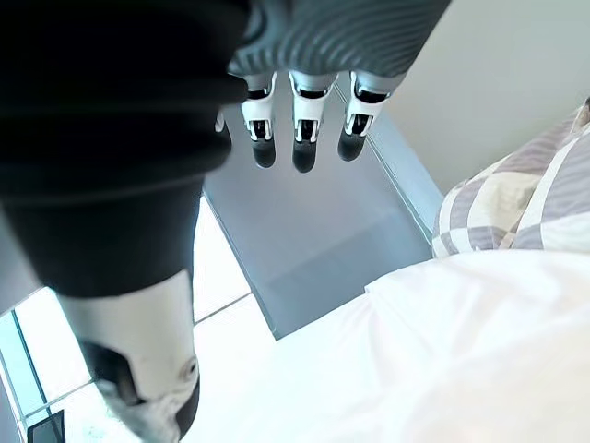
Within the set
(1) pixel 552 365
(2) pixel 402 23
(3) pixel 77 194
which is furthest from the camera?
(1) pixel 552 365

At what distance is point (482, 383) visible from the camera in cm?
17.2

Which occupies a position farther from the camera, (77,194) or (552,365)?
(552,365)

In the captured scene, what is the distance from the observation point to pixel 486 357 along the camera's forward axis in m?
0.183

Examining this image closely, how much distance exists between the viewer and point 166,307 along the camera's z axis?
2.62 inches

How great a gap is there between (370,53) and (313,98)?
7.2cm

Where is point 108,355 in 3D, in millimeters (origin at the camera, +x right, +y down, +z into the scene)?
(-42, 29, 65)

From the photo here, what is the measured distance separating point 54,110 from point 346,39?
0.209 ft

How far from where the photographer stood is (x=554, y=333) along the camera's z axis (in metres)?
0.168

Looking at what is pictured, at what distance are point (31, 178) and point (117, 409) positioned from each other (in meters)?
0.062

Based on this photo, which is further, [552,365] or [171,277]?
[552,365]

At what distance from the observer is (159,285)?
6.3cm

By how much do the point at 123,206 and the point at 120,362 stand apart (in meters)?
0.040

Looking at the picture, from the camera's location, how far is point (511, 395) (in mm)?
157

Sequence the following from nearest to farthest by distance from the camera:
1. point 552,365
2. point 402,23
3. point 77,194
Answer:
point 77,194 < point 402,23 < point 552,365

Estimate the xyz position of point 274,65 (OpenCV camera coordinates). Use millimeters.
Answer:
(-3, -43, 72)

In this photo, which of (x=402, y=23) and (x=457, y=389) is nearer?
(x=402, y=23)

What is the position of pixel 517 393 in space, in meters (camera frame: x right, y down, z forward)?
(0.131, 0.092, 0.156)

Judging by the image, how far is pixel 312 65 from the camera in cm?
7.4

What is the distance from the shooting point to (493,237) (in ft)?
1.452

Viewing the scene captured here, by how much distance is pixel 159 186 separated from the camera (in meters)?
0.053

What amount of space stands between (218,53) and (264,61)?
0.078 feet

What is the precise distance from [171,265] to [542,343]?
0.716ft
